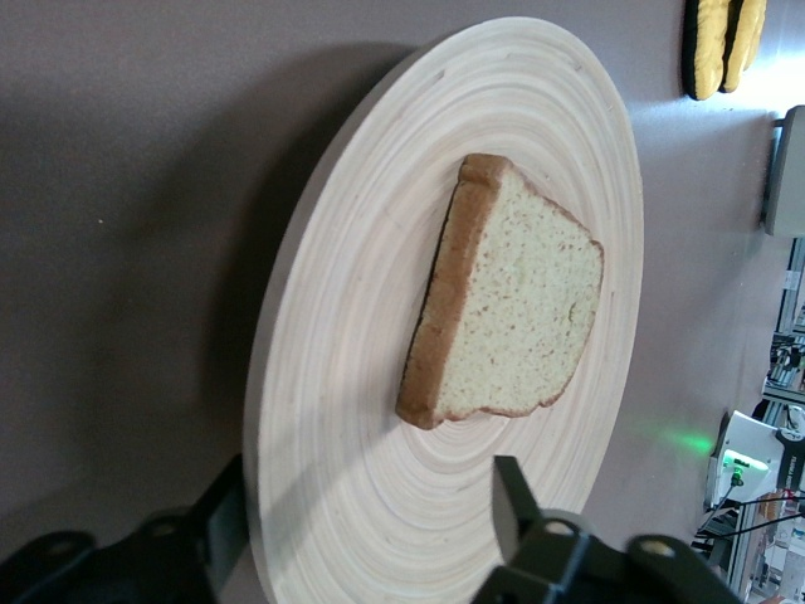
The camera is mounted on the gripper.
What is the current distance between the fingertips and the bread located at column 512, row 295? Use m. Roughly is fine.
Distance is 0.11 meters.

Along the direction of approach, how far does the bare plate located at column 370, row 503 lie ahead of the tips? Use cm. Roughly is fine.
Something like 4 centimeters.

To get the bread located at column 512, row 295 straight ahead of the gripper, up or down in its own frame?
You'd move up.

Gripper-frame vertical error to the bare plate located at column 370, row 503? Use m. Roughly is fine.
Go 0.02 meters down.

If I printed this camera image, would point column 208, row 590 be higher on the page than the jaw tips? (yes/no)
No.

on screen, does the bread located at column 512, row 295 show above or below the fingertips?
The bread located at column 512, row 295 appears above the fingertips in the photo.

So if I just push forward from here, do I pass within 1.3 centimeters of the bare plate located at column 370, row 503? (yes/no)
No.

